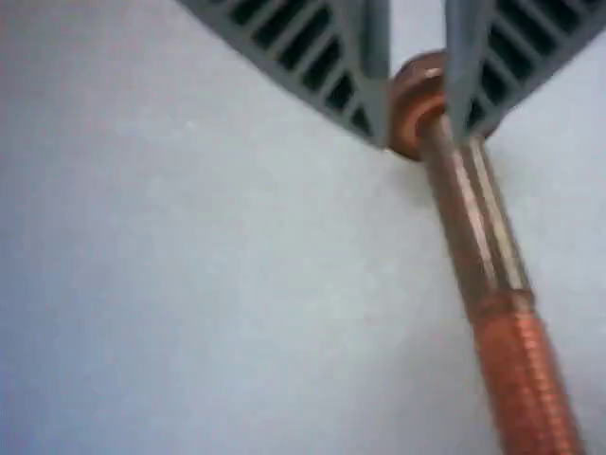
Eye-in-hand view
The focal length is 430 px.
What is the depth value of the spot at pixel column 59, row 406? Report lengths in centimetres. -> ~20.5 cm
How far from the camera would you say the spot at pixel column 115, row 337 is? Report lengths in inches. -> ~8.7 in
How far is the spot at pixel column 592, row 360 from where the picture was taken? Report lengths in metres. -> ~0.187 m
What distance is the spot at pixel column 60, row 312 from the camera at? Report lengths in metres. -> ~0.217 m
